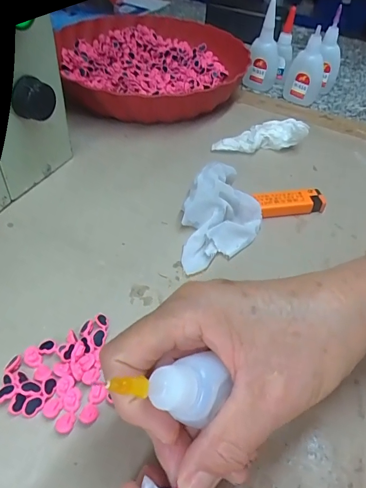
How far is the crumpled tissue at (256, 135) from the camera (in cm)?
40.3
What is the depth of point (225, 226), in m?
0.301
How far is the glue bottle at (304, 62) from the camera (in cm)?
49.0
